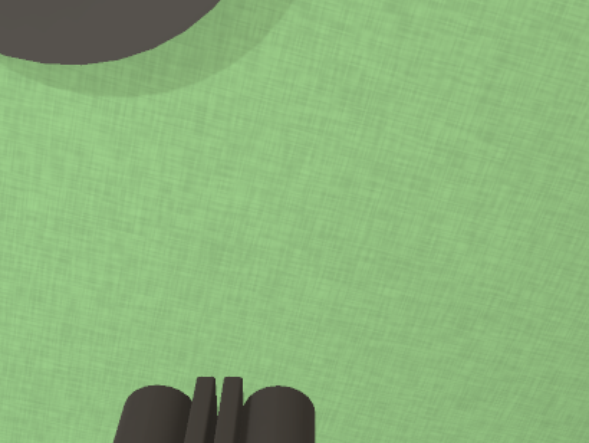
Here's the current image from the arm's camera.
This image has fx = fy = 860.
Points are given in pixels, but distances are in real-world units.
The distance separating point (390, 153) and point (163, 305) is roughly thirteen centimetres.
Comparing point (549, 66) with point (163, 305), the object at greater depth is point (163, 305).
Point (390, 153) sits thirty-six centimetres from the camera.
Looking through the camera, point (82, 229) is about thirty-eight centimetres away.
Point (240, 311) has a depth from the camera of forty centimetres.
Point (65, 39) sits thirty-three centimetres from the camera.
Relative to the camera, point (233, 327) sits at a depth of forty-one centimetres.
